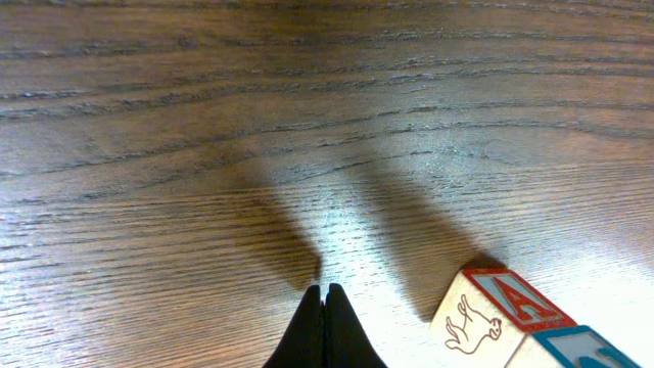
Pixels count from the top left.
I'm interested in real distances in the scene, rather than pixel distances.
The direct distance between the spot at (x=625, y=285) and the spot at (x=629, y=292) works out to 1.4 centimeters.
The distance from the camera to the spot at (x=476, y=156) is 9.7 centimeters.
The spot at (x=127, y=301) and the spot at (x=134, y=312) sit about 0.4 centimeters from each other.
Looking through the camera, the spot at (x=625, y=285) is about 18.9 centimeters away.
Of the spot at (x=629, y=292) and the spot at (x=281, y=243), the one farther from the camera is the spot at (x=629, y=292).
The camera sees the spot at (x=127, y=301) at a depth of 8.1 centimeters.
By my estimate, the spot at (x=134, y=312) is 8.4 centimeters from the camera.
